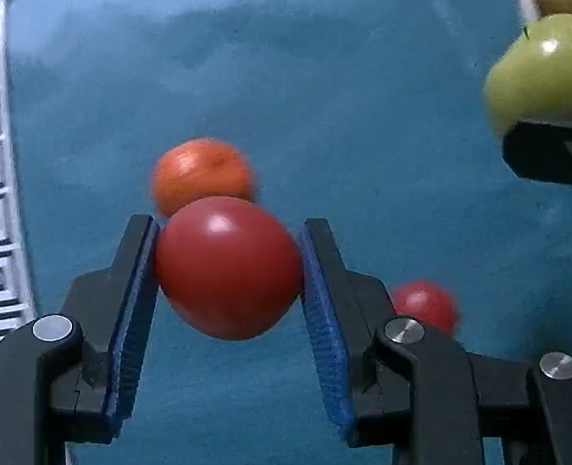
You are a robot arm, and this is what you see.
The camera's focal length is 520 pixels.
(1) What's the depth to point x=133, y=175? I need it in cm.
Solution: 20.4 centimetres
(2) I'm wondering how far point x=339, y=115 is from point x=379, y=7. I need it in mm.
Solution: 76 millimetres
